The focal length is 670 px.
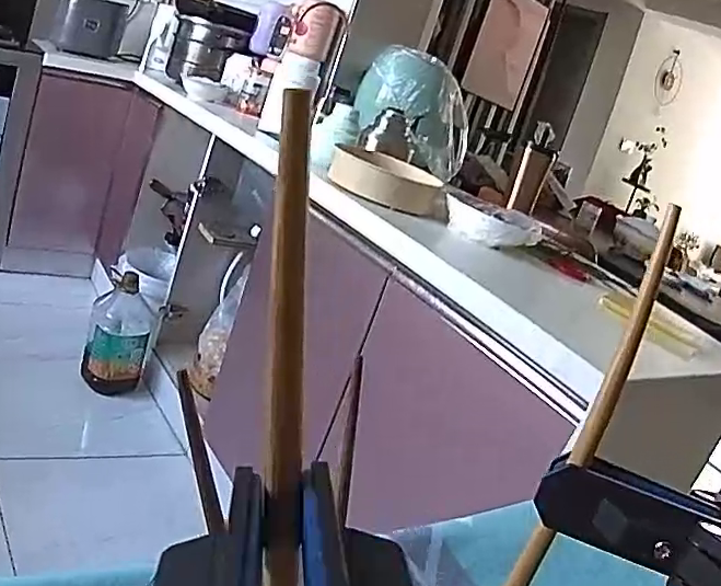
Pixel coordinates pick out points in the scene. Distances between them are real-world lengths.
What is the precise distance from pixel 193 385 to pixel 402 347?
0.847m

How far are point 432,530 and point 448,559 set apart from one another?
3.3 cm

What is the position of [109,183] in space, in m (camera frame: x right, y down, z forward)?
(-0.871, -0.391, 2.223)

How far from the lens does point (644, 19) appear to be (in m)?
4.134

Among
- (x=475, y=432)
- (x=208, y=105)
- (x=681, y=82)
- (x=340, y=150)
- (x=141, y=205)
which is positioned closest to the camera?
(x=475, y=432)

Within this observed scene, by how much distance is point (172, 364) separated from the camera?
5.822 feet

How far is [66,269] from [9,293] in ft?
0.947

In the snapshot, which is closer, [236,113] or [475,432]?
[475,432]

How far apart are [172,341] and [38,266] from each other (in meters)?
0.765

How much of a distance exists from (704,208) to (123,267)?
4753mm

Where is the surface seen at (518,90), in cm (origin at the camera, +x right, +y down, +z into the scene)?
(96.1, -120.1, 382.5)

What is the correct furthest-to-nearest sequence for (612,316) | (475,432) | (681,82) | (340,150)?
(681,82) > (340,150) > (612,316) > (475,432)

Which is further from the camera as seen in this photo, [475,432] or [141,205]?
[141,205]

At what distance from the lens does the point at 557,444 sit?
0.771 meters

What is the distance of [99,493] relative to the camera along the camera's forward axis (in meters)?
1.374

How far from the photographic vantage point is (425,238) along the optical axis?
1.037m

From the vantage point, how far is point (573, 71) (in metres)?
4.192

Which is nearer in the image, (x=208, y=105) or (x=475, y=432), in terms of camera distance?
(x=475, y=432)

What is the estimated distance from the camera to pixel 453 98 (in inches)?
67.24

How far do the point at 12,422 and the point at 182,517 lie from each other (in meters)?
0.493

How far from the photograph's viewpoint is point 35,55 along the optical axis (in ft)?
6.147

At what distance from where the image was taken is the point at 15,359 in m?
1.711

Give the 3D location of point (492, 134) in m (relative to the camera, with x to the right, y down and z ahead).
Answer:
(0.798, -0.936, 3.871)
